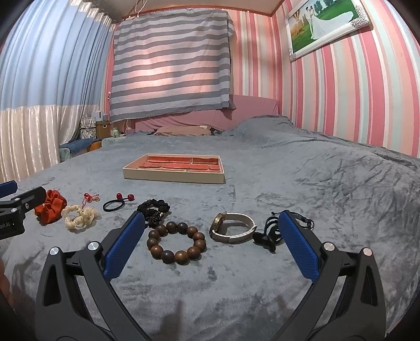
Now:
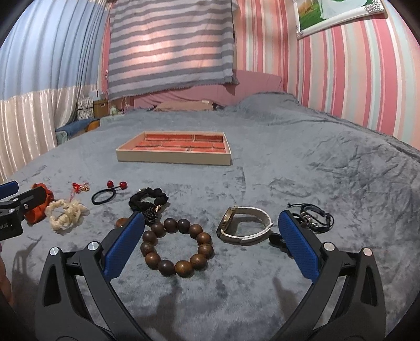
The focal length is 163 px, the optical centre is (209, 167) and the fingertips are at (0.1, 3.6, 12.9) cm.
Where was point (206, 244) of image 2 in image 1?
[200, 240]
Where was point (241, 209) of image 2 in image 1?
[229, 215]
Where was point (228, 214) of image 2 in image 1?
[218, 218]
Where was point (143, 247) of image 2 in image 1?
[149, 242]
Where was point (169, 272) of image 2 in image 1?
[169, 260]
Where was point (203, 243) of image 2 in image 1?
[197, 239]
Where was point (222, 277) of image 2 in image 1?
[213, 265]
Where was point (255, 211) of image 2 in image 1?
[241, 217]
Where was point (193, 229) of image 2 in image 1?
[190, 230]
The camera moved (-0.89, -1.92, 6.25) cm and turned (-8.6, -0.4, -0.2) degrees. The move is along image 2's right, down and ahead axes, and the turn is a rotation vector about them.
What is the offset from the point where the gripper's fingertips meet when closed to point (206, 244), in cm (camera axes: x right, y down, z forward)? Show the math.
In image 1: (200, 240)
Lens distortion: small
Without the rotation = (200, 240) rotated by (8.6, 0.4, 0.2) degrees = (201, 212)
Shift in y = 212 - 244 = -32 px
Pixels from centre = 212 - 167 = 45 px
Depth = (focal length * move down - pixels from centre * move ahead) / shift = (163 * (-1.92) - 45 * 6.25) / (-32) = (-312.96 - 281.25) / (-32) = -594.21 / (-32) = 18.6 cm
Right of the camera ≈ -0.4 cm
Down from the camera ≈ 9.6 cm
From the fingertips = (right, down, depth) - fingertips = (-0.4, 9.6, 18.6) - (0.1, 3.6, 12.9) = (-0.5, 6.0, 5.7) cm
Between the fingers? no
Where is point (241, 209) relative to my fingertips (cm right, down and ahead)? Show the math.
In image 1: (229, 215)
Lens distortion: small
Without the rotation = (229, 215) rotated by (8.6, 0.4, 0.2) degrees = (229, 189)
Shift in y = 189 - 209 = -20 px
Pixels from centre = 189 - 167 = 22 px
Depth = (focal length * move down - pixels from centre * move ahead) / shift = (163 * (-1.92) - 22 * 6.25) / (-20) = (-312.96 - 137.5) / (-20) = -450.46 / (-20) = 22.5 cm
Right of the camera ≈ 4.5 cm
Down from the camera ≈ 6.1 cm
From the fingertips = (right, down, depth) - fingertips = (4.5, 6.1, 22.5) - (0.1, 3.6, 12.9) = (4.4, 2.5, 9.6) cm
Between the fingers? no
